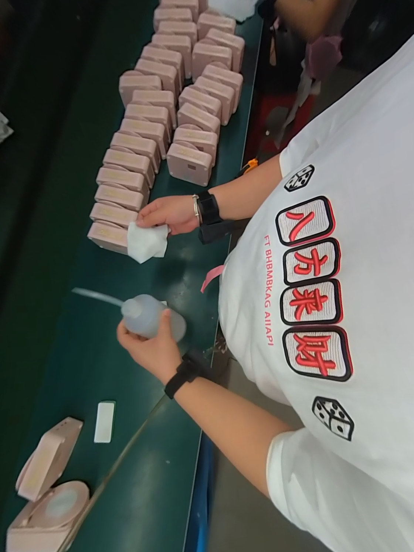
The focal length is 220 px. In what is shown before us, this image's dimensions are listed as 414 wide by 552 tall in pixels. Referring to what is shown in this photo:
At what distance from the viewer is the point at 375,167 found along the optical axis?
6.94 inches

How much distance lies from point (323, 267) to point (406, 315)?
7.2cm

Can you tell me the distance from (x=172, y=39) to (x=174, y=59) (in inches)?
2.33

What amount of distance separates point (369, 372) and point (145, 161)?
66.1cm

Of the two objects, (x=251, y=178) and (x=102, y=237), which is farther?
(x=102, y=237)

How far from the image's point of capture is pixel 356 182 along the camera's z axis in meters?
0.186

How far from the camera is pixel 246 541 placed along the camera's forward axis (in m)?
1.195

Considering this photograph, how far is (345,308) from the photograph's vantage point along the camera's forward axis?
170 millimetres

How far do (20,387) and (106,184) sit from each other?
1.906ft

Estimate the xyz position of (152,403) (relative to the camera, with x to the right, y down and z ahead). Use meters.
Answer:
(-0.158, 0.368, 0.631)

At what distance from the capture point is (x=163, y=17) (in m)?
0.687

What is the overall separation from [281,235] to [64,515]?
27.59 inches

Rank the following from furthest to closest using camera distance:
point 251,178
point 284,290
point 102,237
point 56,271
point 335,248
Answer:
1. point 56,271
2. point 102,237
3. point 251,178
4. point 284,290
5. point 335,248

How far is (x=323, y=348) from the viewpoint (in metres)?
0.176

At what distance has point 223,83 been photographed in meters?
0.650

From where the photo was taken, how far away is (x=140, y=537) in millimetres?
524

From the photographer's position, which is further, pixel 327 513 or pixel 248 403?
pixel 248 403

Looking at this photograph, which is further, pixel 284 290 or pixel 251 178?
pixel 251 178

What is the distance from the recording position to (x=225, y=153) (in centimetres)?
74.2

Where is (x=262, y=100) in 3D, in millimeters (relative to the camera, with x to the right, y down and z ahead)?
(272, -865, 1074)

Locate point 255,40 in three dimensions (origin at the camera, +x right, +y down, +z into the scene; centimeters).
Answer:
(18.0, -86.7, 80.3)

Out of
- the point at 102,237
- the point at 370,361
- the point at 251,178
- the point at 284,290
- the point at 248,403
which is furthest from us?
the point at 102,237

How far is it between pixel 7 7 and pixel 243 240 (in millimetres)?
1307
